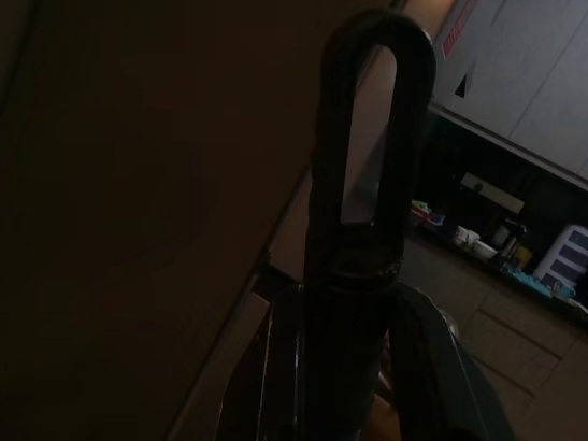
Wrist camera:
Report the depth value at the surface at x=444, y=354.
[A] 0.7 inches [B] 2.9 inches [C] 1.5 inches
B

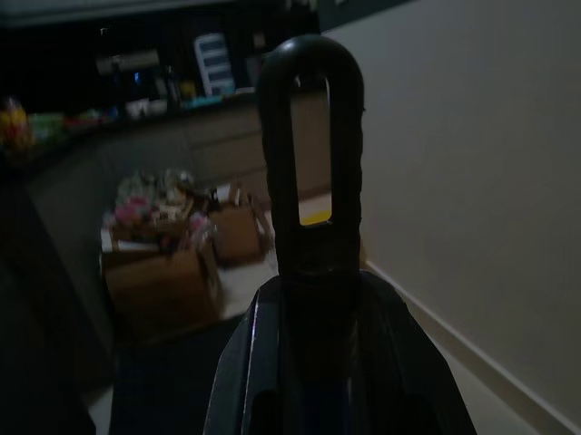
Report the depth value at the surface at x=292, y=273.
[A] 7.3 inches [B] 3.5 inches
B

